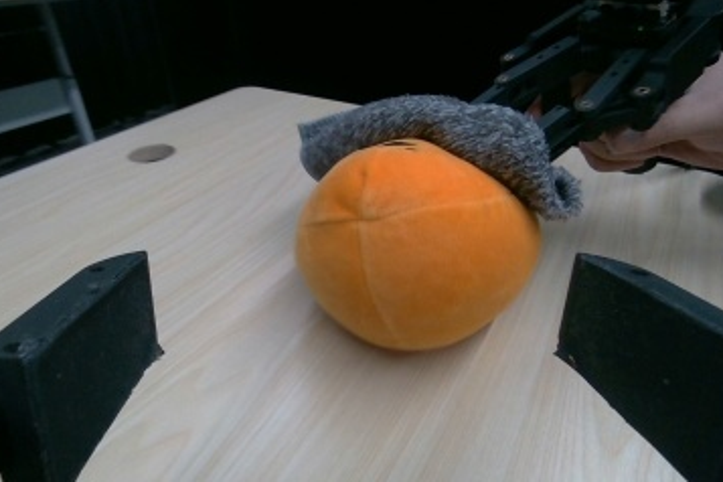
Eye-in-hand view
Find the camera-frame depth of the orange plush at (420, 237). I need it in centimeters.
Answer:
It's about 18.7 centimeters away.
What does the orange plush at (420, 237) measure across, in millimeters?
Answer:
I'd estimate 107 millimeters.
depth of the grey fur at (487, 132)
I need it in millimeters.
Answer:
About 209 millimeters.
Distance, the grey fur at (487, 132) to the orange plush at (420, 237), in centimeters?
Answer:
Straight line: 6.6 centimeters.
